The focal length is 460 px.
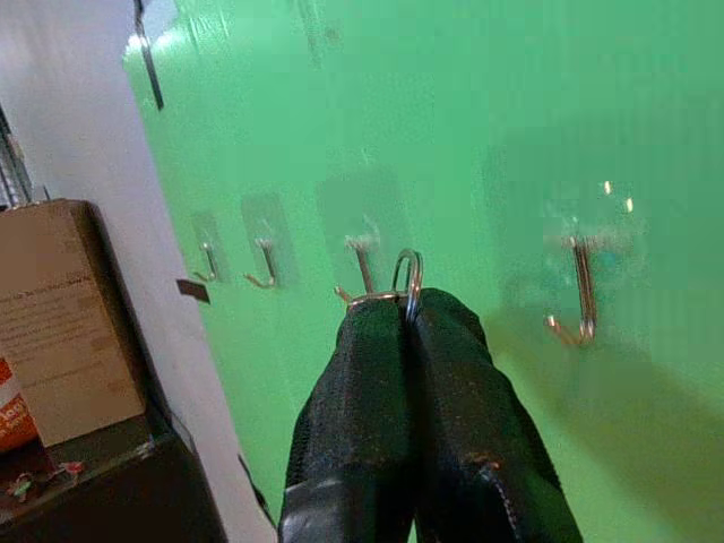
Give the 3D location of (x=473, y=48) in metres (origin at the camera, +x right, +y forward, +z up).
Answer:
(0.026, 0.105, 0.051)

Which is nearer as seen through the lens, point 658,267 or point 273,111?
point 658,267

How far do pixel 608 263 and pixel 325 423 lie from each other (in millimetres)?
70

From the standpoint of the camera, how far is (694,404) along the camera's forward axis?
0.092 m

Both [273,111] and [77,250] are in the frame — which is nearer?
[273,111]

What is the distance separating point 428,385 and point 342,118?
0.358 feet

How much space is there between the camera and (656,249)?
0.088 metres

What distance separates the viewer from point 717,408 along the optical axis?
8.9cm

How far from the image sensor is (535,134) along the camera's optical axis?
0.329 feet

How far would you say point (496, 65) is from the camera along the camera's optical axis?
102 millimetres

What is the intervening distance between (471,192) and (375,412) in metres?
0.074

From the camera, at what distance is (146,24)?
28.6 cm

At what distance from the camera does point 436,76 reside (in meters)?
0.117

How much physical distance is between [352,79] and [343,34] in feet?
0.043

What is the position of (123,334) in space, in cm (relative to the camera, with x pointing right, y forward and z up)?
(-41.0, 78.4, -11.7)

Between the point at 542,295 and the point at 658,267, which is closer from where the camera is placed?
the point at 658,267

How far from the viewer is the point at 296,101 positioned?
0.562 ft

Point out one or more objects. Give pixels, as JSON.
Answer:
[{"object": "metal ring", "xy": [412, 275]}]
